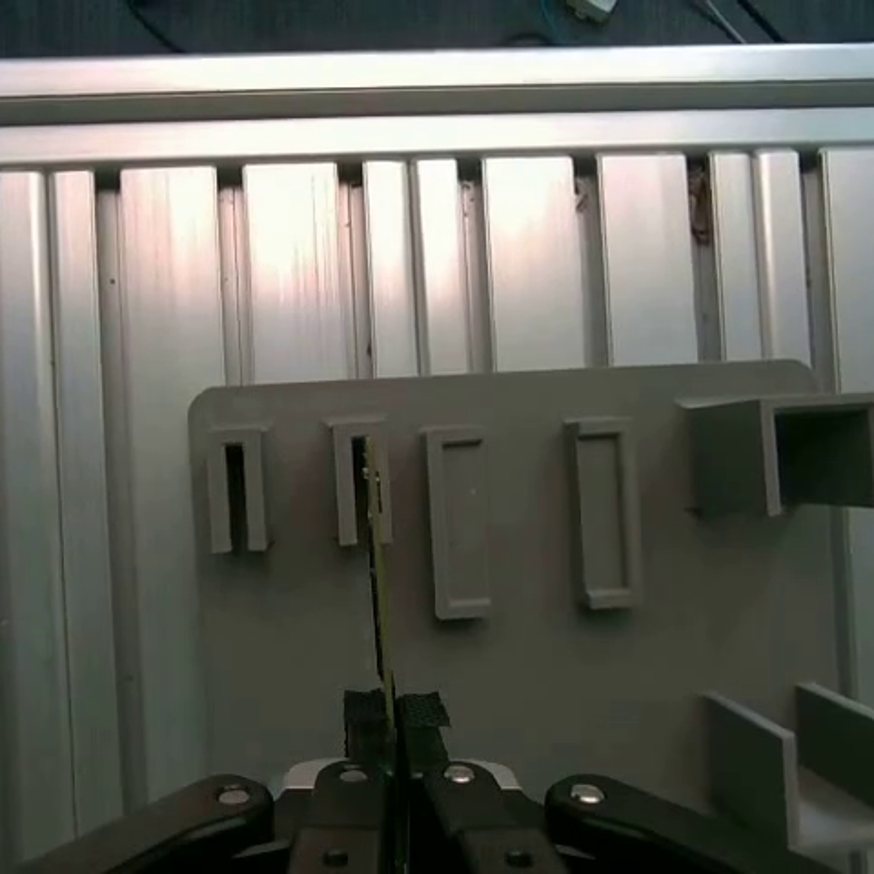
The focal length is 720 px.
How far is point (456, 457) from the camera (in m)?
0.22
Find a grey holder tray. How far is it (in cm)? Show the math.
Pixel: (609, 547)
Edge pixels: (203, 633), (834, 603)
Apparent size = sqrt((834 - 203)^2 + (633 - 603)^2) = 632 px
Physical size: about 20.7 cm
Depth = focal length * physical size / apparent size = 720 * 20.7 / 632 = 23.6 cm
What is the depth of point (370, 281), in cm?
23.8
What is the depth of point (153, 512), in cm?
23.2
